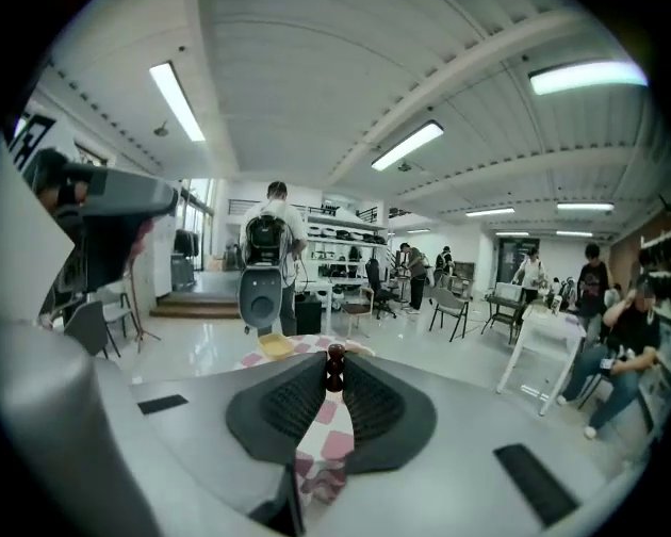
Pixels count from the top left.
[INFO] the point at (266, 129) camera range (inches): 68.9
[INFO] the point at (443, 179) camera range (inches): 107.3
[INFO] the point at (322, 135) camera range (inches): 76.8
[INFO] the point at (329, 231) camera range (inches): 119.1
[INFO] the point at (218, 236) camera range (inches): 223.5
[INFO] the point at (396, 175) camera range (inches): 114.6
